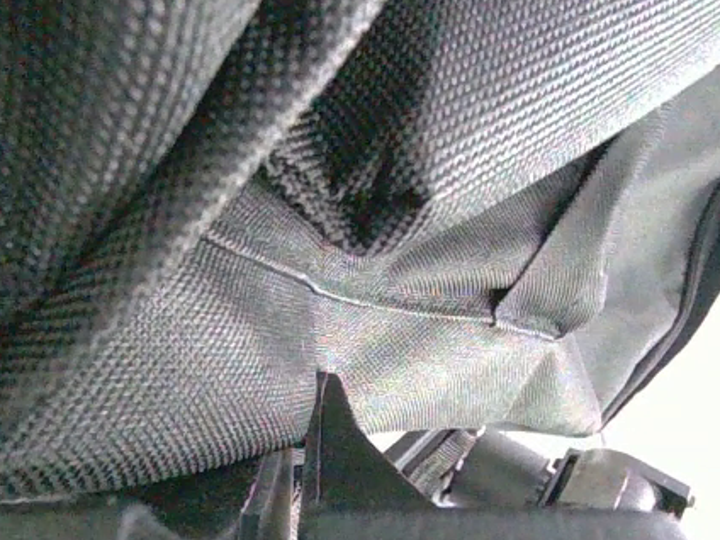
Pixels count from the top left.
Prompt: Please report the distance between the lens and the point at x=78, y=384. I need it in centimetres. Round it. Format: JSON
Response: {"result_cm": 7}

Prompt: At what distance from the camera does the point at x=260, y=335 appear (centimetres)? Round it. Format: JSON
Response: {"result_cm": 10}

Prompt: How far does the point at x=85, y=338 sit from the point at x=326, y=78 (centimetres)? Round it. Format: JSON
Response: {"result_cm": 3}

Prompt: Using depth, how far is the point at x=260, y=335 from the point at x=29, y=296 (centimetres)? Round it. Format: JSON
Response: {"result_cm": 4}

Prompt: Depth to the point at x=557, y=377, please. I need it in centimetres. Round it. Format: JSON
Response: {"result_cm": 23}

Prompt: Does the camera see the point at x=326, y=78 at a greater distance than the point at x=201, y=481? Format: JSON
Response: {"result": false}

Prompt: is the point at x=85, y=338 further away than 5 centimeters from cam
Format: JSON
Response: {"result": true}

